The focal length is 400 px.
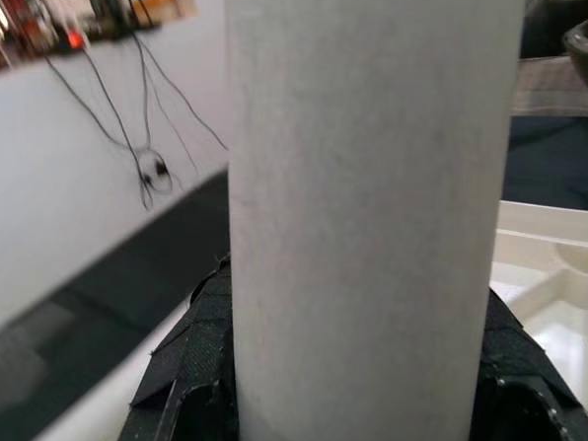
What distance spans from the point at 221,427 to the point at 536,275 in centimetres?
31.5

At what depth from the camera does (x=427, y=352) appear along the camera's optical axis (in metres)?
0.054

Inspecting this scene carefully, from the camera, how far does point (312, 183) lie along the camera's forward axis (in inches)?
2.05

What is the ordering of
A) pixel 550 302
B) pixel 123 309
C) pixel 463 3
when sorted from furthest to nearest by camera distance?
1. pixel 123 309
2. pixel 550 302
3. pixel 463 3

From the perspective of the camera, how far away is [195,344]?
6.6cm

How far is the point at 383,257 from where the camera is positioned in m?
0.052

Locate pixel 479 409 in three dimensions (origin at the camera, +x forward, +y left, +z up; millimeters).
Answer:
(61, -28, -29)

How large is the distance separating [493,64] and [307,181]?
0.028 metres

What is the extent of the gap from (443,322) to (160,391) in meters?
0.043

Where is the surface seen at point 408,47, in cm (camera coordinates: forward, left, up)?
(4.7, -1.4, 2.1)

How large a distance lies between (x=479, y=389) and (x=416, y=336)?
17 millimetres

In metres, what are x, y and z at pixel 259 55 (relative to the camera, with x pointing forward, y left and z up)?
(0.052, 0.004, 0.021)

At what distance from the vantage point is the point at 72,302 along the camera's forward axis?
461 mm

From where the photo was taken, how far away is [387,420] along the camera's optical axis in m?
0.055

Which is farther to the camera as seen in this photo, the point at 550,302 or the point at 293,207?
the point at 550,302

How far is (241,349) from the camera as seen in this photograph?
0.059 metres

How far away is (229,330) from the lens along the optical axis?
2.64 inches

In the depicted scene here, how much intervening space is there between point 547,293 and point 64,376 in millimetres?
413

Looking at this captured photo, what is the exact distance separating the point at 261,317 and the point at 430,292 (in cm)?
2.3

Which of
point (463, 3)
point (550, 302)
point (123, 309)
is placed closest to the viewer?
point (463, 3)

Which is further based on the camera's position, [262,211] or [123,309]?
[123,309]

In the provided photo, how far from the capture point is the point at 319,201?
0.052m
